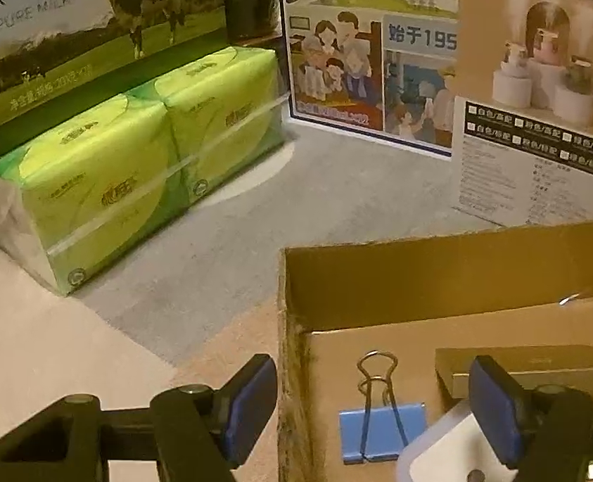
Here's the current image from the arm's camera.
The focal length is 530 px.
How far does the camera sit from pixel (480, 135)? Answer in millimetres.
341 mm, roughly.
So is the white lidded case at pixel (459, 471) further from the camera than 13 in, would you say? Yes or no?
No
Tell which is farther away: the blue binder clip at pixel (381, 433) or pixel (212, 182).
Farther: pixel (212, 182)
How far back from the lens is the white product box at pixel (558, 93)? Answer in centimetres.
Roughly 28 cm.
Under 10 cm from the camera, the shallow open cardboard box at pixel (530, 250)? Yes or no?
No
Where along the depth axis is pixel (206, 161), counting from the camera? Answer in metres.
I'd estimate 0.42 m.
